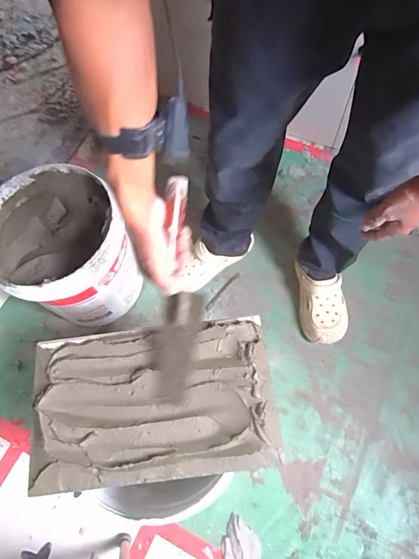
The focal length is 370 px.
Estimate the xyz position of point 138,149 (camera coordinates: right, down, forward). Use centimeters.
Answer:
(-8.2, -14.9, 42.5)

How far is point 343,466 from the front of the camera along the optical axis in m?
0.908

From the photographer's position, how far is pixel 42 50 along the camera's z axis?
1508 millimetres

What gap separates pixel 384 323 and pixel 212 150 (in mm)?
705

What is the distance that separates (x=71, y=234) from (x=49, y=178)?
6.50 inches

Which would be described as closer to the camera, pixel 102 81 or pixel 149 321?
pixel 102 81

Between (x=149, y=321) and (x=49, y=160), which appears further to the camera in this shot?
(x=49, y=160)

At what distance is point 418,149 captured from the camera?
566 millimetres

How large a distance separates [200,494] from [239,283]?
59.6 cm

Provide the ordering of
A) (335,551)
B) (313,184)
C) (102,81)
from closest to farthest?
(102,81)
(335,551)
(313,184)

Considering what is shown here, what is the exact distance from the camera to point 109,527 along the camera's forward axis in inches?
34.31

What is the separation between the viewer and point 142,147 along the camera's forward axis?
425 mm

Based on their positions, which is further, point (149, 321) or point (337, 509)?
point (149, 321)

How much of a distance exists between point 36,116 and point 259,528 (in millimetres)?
1514

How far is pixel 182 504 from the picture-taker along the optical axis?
0.579 m

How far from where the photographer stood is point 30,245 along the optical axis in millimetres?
874

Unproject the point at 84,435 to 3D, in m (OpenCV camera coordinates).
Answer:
(-0.198, 0.244, 0.582)

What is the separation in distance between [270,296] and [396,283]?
0.366 m

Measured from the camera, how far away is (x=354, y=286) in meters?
1.074

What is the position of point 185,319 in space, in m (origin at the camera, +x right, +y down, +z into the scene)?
(-0.039, 0.061, 0.574)

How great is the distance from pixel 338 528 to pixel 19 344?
36.79 inches

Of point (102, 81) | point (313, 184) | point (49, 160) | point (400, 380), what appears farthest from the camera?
point (49, 160)

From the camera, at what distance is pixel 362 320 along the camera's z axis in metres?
1.041
